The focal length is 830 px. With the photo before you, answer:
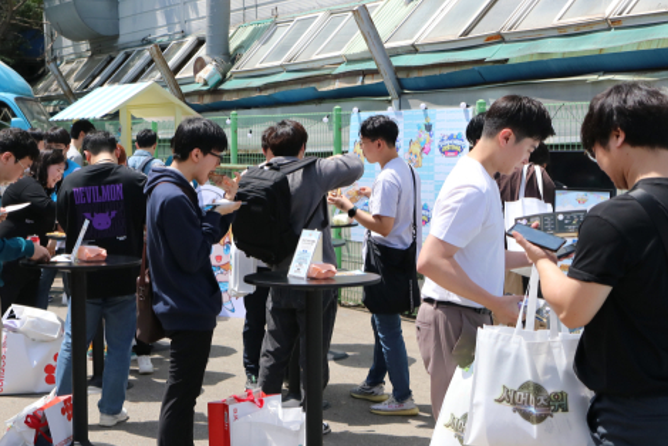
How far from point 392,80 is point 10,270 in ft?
18.4

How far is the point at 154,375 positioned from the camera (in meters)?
6.78

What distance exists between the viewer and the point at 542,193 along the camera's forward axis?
5.69 m

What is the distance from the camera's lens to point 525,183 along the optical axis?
570 cm

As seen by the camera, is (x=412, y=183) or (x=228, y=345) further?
(x=228, y=345)

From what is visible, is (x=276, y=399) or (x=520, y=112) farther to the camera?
(x=276, y=399)

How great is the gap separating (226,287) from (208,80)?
8.69 metres

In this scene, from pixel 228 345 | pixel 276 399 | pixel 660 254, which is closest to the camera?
pixel 660 254

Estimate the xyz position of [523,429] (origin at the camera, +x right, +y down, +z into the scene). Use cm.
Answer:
(55, 59, 236)

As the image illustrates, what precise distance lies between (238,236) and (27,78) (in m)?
23.9

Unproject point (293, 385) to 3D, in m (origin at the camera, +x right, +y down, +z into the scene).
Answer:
(-0.26, 1.03, 5.21)

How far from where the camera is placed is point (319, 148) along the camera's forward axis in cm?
1005

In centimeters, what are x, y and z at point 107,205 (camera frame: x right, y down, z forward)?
(-147, -11, 535)

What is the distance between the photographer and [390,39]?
1297 centimetres

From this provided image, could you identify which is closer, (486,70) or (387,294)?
(387,294)

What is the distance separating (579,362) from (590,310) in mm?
193

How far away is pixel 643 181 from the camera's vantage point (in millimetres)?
2257

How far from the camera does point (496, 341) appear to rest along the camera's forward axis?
2400 millimetres

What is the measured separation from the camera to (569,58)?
9500 mm

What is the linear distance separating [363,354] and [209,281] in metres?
3.48

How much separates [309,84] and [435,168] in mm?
6091

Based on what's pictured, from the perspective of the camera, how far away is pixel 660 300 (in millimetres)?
2186

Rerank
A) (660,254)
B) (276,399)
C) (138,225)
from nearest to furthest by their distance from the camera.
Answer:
1. (660,254)
2. (276,399)
3. (138,225)
